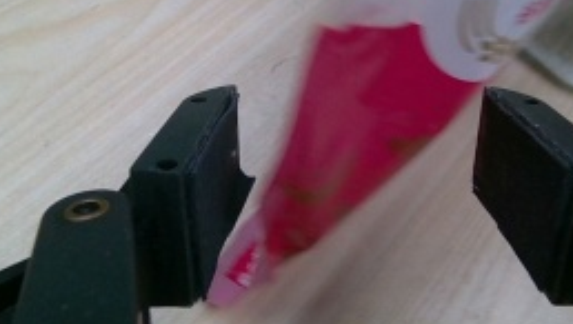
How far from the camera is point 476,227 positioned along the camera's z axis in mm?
156

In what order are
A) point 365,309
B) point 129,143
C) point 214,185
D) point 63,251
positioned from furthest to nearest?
point 129,143
point 365,309
point 214,185
point 63,251

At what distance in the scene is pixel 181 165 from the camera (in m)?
0.08

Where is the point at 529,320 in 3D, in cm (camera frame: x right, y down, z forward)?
(7.3, 4.7, 14.2)

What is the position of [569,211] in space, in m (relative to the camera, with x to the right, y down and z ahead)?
(0.045, 0.008, 0.074)

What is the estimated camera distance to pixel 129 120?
0.17m

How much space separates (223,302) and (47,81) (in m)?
0.10

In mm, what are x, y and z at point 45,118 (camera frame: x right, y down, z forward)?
(-78, -14, 163)

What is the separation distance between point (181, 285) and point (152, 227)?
1.1 cm

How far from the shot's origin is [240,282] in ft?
0.44

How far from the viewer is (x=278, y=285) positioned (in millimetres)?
141

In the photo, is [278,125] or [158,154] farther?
[278,125]

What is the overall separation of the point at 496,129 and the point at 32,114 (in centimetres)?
14.3

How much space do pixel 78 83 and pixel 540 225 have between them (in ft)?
0.50

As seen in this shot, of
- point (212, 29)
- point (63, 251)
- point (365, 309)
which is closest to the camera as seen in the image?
point (63, 251)

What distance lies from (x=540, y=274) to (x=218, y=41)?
143 mm

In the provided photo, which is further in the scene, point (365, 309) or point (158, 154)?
point (365, 309)

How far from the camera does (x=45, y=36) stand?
18.0 cm

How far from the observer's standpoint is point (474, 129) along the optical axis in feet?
0.57

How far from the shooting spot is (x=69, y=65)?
0.17m

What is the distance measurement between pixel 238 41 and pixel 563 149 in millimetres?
136

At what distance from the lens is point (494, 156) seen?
9.8 cm

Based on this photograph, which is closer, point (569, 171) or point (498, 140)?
point (569, 171)
